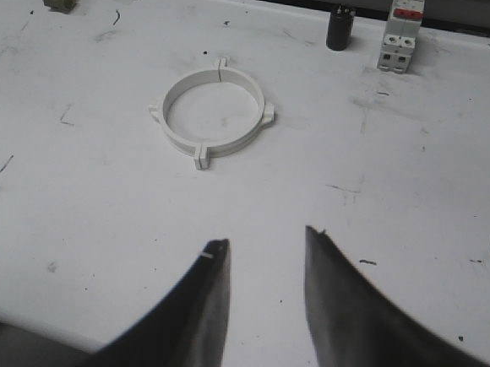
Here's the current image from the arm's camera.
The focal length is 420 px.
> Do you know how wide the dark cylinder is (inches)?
That'd be about 1.1 inches.
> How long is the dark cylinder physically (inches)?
I'd put the dark cylinder at 2.2 inches.
